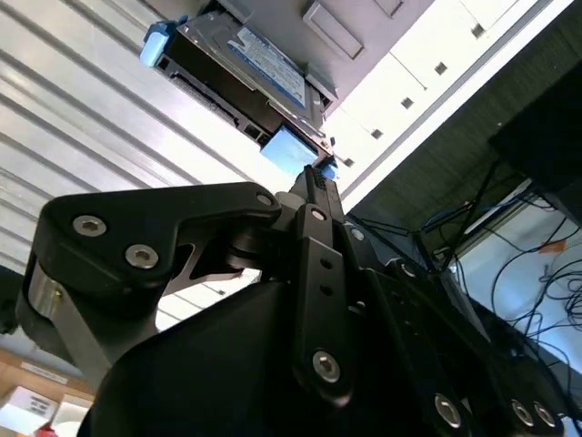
In camera coordinates, point [111, 110] has a depth of 0.342 m.
In this image, the depth of point [200, 267] is roughly 0.110 m.
Between point [65, 266] and point [272, 215], the one that comes first in depth is point [65, 266].
From the lens, point [262, 319] is about 0.080 m away.
